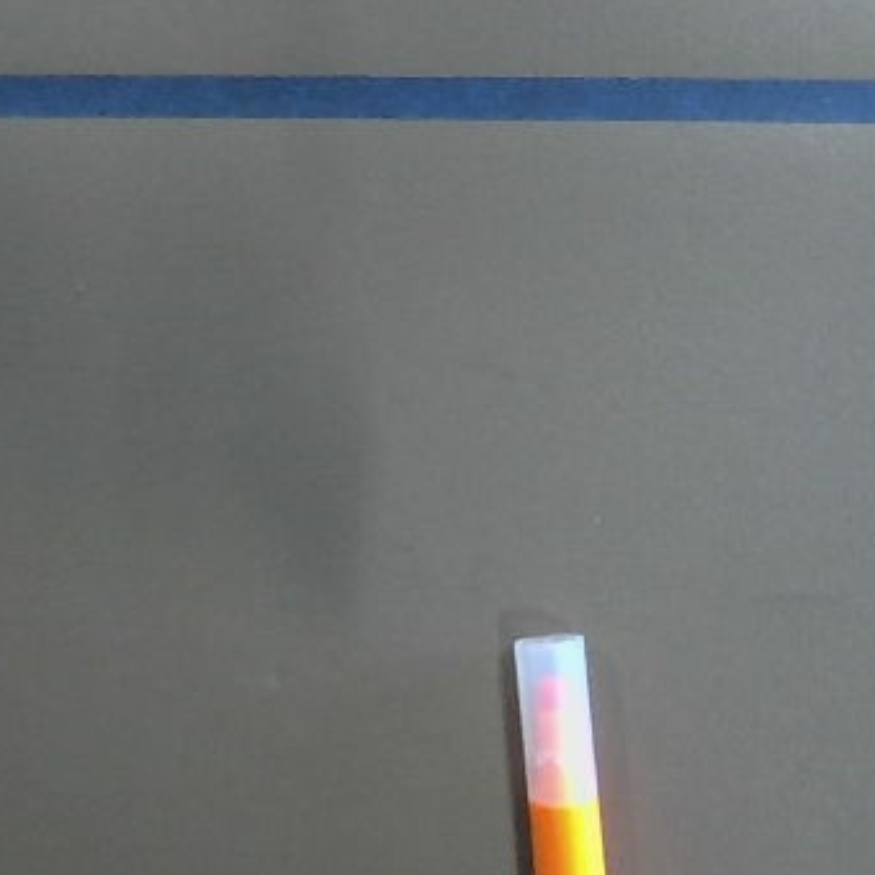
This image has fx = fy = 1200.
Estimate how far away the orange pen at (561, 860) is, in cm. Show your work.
Real span ≈ 1.6 cm
Opposite edges: (535, 863), (604, 857)
Apparent span = √((604 − 535)² + (863 − 857)²) = 69 px
Distance from the camera = focal length × real span / apparent span = 1200 × 1.6 / 69 = 27.8 cm
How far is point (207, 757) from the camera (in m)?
0.28
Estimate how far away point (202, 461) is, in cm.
28.3
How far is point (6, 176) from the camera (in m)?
0.29
